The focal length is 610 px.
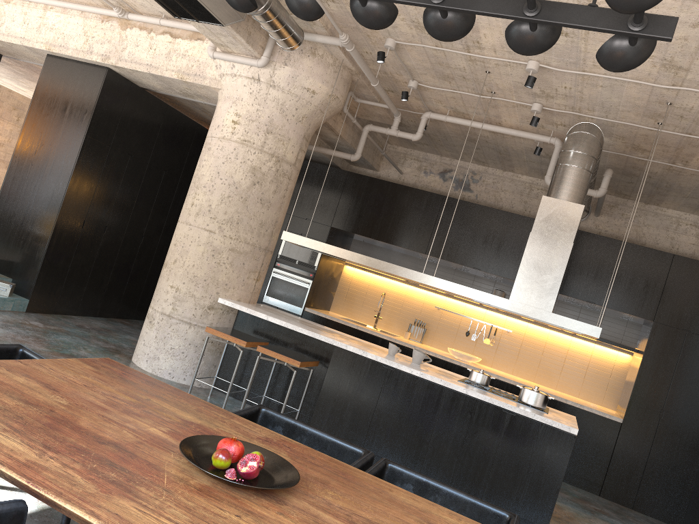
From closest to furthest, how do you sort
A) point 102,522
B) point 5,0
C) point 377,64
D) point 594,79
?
1. point 102,522
2. point 594,79
3. point 377,64
4. point 5,0

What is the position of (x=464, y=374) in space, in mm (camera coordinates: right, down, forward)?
(1492, 1465, 7851)

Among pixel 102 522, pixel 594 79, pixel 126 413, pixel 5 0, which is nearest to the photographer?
pixel 102 522

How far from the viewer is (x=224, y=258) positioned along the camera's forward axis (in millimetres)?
6164

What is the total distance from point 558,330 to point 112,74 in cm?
671

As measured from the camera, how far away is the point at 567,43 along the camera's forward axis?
185 inches

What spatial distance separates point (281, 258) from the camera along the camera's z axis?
8944 mm

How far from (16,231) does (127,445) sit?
20.2ft

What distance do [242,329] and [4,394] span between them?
4157 mm

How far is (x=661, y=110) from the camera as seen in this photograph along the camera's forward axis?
5333mm

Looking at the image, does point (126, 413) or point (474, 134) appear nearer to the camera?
point (126, 413)

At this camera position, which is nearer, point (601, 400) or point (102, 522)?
point (102, 522)

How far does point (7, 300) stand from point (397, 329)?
5231mm

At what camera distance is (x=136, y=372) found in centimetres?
299

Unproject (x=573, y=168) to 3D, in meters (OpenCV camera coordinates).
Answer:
(2.00, -0.83, 5.41)

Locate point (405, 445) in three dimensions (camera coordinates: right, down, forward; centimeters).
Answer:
(49, 159, 525)

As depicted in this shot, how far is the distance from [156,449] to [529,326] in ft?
24.0

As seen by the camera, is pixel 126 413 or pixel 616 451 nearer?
pixel 126 413

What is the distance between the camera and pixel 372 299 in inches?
372

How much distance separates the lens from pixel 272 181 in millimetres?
6295

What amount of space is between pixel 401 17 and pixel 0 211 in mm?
5363

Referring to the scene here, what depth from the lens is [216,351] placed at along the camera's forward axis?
624cm

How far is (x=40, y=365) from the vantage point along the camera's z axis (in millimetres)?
2611
